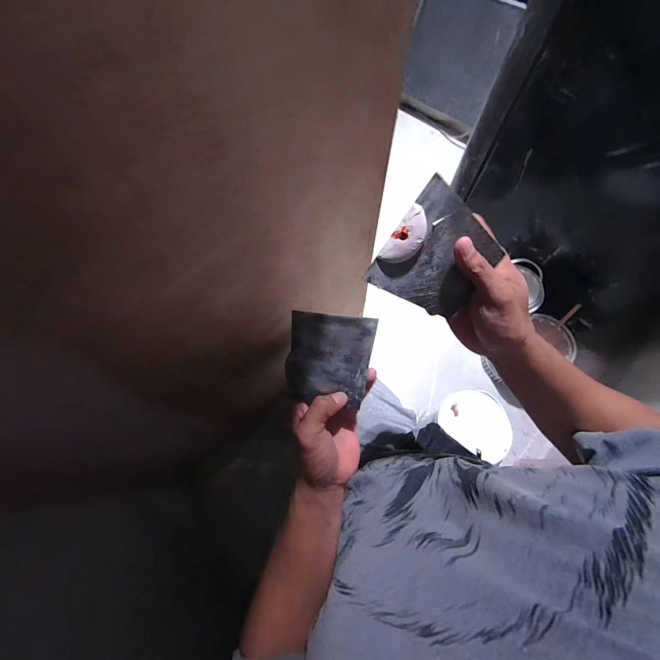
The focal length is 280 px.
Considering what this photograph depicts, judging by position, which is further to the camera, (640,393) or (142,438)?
(640,393)

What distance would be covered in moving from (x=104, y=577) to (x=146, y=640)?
0.14m

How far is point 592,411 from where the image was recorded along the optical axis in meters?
0.30

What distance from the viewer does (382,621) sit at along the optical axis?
0.779ft

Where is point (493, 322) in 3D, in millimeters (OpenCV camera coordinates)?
(151, -7, 260)

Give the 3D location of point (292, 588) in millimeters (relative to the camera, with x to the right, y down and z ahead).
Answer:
(-40, 271, 295)

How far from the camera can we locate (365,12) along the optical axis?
271 mm

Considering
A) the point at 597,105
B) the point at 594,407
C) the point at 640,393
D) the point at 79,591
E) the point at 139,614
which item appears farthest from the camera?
the point at 640,393

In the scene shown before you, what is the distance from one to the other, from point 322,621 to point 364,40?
0.59 m

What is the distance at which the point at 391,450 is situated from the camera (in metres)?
0.50

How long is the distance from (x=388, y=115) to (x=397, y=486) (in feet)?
1.64

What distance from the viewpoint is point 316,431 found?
0.27 meters

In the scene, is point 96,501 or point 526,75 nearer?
point 96,501

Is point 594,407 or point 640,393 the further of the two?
point 640,393

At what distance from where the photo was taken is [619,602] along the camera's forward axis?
0.16 m

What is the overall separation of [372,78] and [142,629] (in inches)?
34.09

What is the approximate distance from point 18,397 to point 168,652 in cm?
49.6

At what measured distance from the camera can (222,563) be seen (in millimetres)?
602

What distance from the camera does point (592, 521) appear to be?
19.2cm

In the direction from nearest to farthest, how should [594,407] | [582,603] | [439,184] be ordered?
[582,603]
[439,184]
[594,407]

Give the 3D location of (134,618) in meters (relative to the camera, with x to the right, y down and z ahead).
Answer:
(-0.311, 0.458, 0.447)

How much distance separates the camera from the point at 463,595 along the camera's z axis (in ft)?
0.70

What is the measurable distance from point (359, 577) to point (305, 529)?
0.229ft
